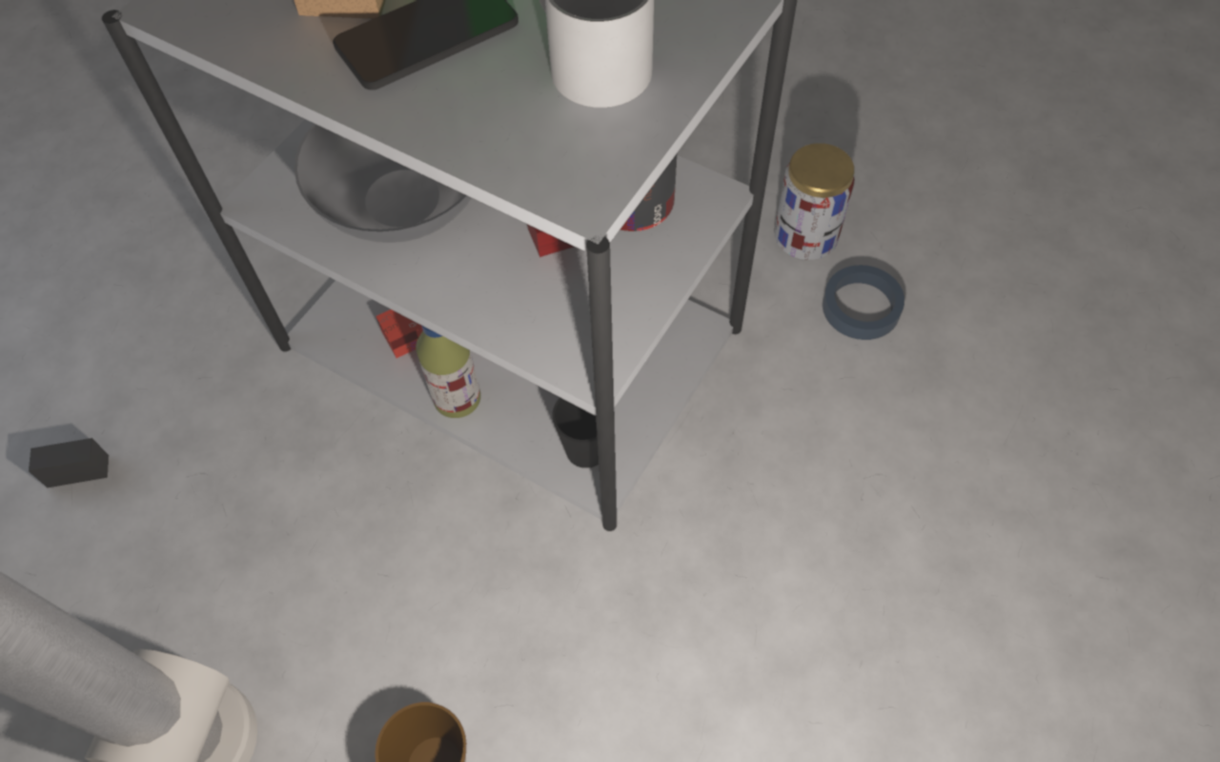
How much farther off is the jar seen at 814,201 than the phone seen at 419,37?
The additional distance from the camera to the jar seen at 814,201, beyond the phone seen at 419,37, is 42.9 centimetres.
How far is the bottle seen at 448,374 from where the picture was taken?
Seen from the camera, the bottle seen at 448,374 lies at a depth of 116.5 centimetres.
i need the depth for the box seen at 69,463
The z-distance from the camera to the box seen at 69,463 is 119.4 centimetres.
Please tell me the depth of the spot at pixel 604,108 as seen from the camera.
Relative to the camera, the spot at pixel 604,108 sits at a depth of 81.7 centimetres.
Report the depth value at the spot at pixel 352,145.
The spot at pixel 352,145 lies at roughly 110.1 centimetres from the camera.
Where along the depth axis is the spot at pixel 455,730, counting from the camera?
The spot at pixel 455,730 lies at roughly 102.9 centimetres from the camera.
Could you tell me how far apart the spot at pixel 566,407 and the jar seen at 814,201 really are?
As the crow flies, the spot at pixel 566,407 to the jar seen at 814,201 is 40.0 centimetres.
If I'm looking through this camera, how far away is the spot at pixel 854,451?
Looking through the camera, the spot at pixel 854,451 is about 123.8 centimetres away.
